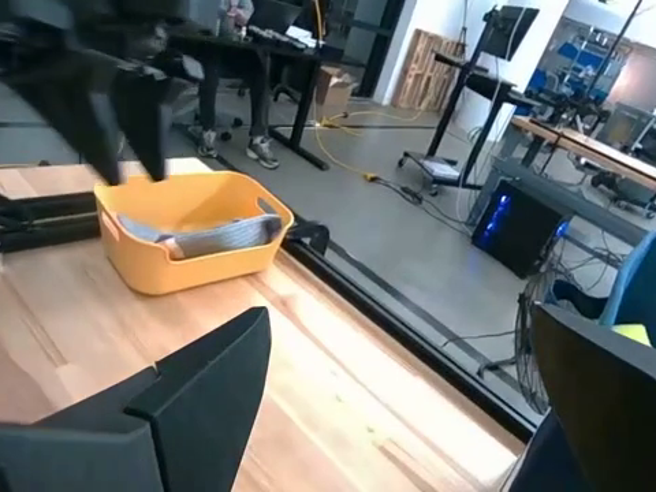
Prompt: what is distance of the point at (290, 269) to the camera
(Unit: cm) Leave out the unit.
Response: 62.0

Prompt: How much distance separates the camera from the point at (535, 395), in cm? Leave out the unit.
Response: 160.6

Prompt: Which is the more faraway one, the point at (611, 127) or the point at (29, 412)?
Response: point at (611, 127)

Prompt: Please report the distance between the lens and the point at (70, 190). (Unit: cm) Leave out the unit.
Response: 62.9

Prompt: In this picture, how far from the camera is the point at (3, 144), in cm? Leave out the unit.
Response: 227.1

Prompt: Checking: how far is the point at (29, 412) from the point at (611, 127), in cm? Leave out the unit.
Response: 363.4

